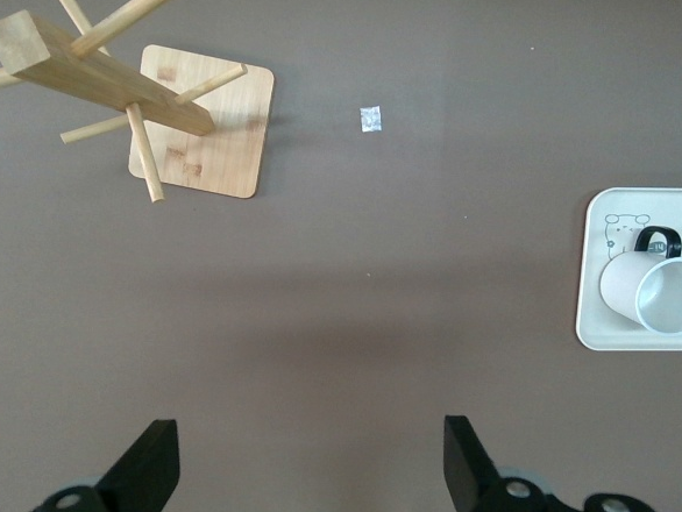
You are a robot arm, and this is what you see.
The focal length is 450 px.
i need the depth for the cup located at [659, 290]
1: 32.6 cm
2: 17.7 cm
3: 60.1 cm
3
What is the direct line distance between point [112, 445] and the small scrap located at [370, 119]?
1: 56.3 cm
2: 38.8 cm
3: 26.8 cm
4: 81.5 cm
1
Taking point [183, 118] as the closer one, how much farther is the small scrap located at [370, 119]?
1: 6.3 cm
2: 3.5 cm
3: 11.4 cm
4: 20.6 cm
3
